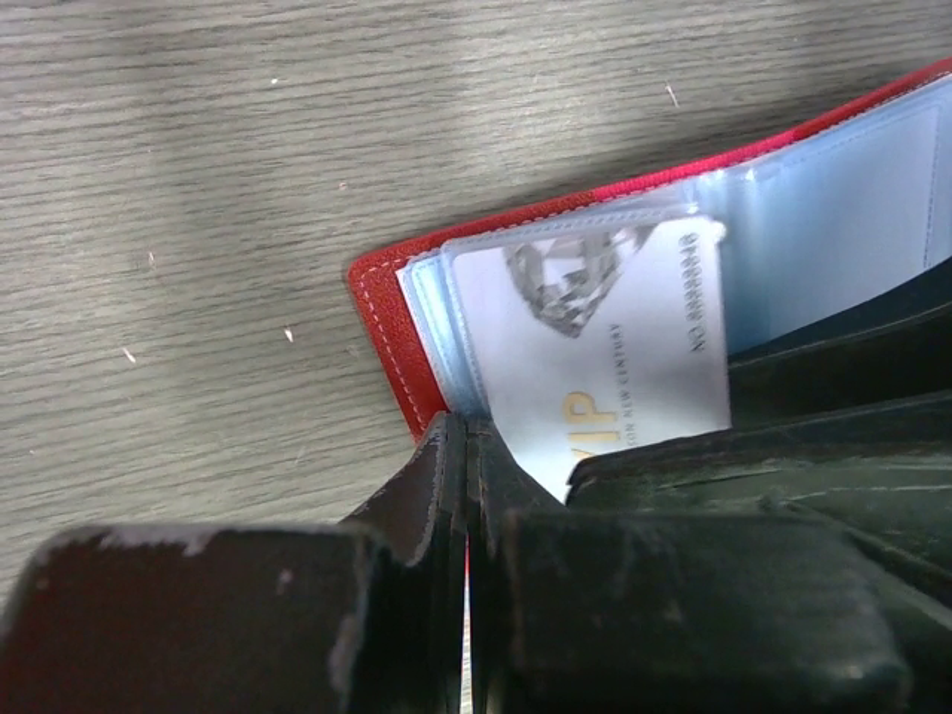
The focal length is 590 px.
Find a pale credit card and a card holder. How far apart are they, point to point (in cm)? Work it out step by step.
Pale credit card: at (597, 323), depth ≈ 12.8 cm
Card holder: at (835, 204), depth ≈ 14.6 cm
Offset across the image ≈ 7.1 cm
Depth offset = 14.6 − 12.8 = 1.8 cm
Distance = √(offset across the image² + depth offset²) = √(7.1² + 1.8²) = 7.3 cm
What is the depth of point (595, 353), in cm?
13.0
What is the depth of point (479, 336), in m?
0.136
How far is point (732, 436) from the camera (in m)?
0.102
